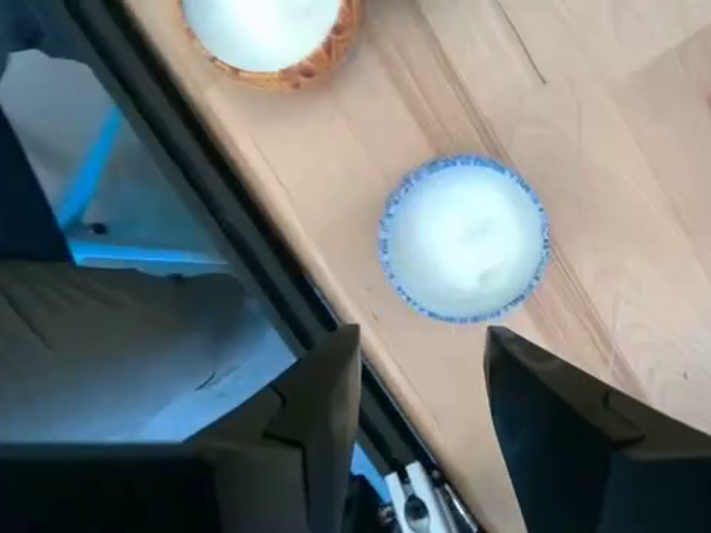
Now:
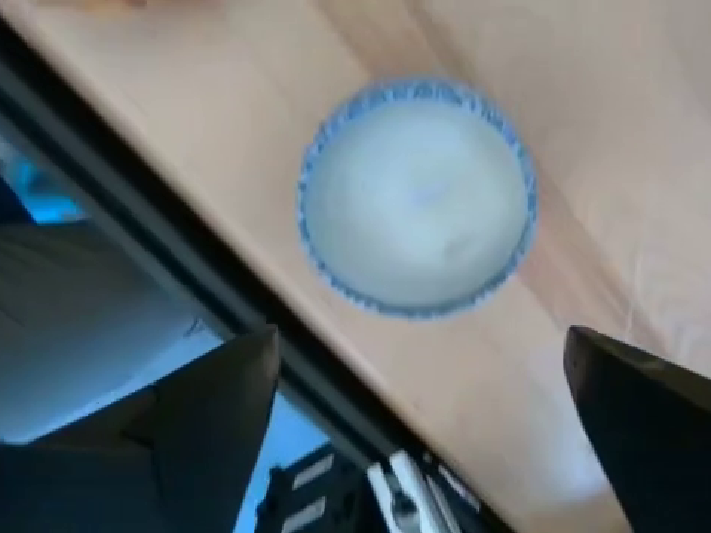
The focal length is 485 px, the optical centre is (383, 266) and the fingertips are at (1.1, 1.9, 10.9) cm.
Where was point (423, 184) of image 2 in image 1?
[470, 226]
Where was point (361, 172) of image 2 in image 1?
[428, 213]
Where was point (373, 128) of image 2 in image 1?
[443, 182]
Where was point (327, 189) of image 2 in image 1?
[405, 220]
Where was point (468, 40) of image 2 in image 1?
[506, 139]
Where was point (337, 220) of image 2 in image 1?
[408, 245]
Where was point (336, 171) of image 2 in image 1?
[412, 209]
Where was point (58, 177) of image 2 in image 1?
[200, 214]
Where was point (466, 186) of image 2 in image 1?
[500, 232]
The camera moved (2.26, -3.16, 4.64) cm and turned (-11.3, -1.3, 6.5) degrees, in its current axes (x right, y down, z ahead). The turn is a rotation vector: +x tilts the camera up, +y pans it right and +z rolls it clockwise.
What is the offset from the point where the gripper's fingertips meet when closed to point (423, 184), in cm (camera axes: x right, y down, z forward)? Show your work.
In image 1: (470, 226)
Lens distortion: small
Corrected for the turn = (470, 226) rotated by (11.3, 1.3, -6.5) degrees = (474, 116)
Disparity in y = 116 − 184 = -68 px
Pixels from centre = 116 − 266 = -150 px
Depth = (focal length × move down − pixels from centre × move ahead) ÷ disparity = (485 × (-3.16) − (-150) × 4.64) ÷ (-68) = (-1532.6 − (-696)) ÷ (-68) = -836.6 ÷ (-68) = 12.3 cm
Right of the camera = (x − centre x) × depth ÷ focal length = (423 − 383) × 12.3 ÷ 485 = 1.0 cm
Down from the camera = (y − centre y) × depth ÷ focal length = (184 − 266) × 12.3 ÷ 485 = -2.1 cm
Offset = (right, down, depth) − fingertips = (1.0, -2.1, 12.3) − (1.1, 1.9, 10.9) = (-0.1, -4.0, 1.4) cm
If I closed now, would that point be between the fingertips? no
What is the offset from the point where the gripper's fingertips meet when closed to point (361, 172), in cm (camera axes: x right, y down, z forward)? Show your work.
In image 1: (428, 213)
Lens distortion: small
Corrected for the turn = (428, 213) rotated by (11.3, 1.3, -6.5) degrees = (429, 107)
Disparity in x = 429 − 361 = 68 px
Pixels from centre = 429 − 383 = 46 px
Depth = (focal length × move right − pixels from centre × move ahead) ÷ disparity = (485 × 2.26 − 46 × 4.64) ÷ 68 = (1096.1 − 213.44) ÷ 68 = 882.66 ÷ 68 = 13.0 cm
Right of the camera = (x − centre x) × depth ÷ focal length = (361 − 383) × 13.0 ÷ 485 = -0.6 cm
Down from the camera = (y − centre y) × depth ÷ focal length = (172 − 266) × 13.0 ÷ 485 = -2.5 cm
Offset = (right, down, depth) − fingertips = (-0.6, -2.5, 13.0) − (1.1, 1.9, 10.9) = (-1.7, -4.4, 2.1) cm
If I closed now, would that point be between the fingertips? no
